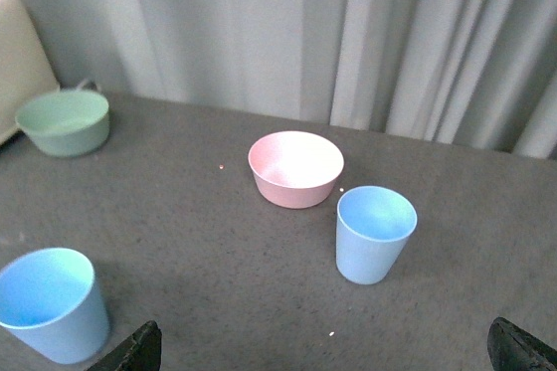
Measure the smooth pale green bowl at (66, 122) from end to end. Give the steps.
Physical size ~ 11.9 cm
Edge pixels: (17, 123), (108, 123)
Size in pixels = 108 - 17 = 91 px
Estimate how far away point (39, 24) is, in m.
0.61
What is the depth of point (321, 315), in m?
0.39
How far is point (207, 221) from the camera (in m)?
0.47
